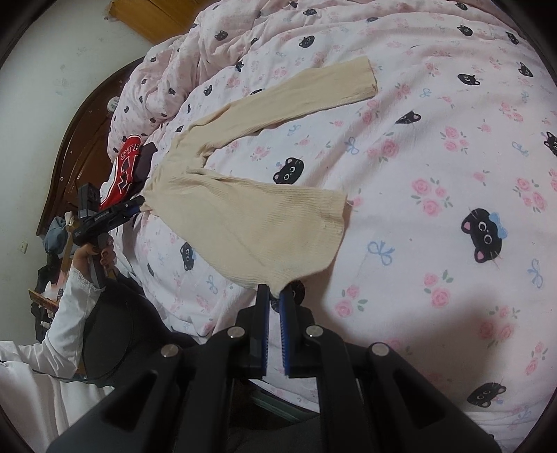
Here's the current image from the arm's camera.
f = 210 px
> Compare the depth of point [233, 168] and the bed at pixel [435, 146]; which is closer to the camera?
The bed at pixel [435, 146].
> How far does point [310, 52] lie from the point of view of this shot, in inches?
10.3 inches.
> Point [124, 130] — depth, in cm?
72.5 centimeters.
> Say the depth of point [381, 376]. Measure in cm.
5.2 centimeters.
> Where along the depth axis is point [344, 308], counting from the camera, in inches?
5.1 inches.
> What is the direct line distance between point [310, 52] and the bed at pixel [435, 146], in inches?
11.2 inches.
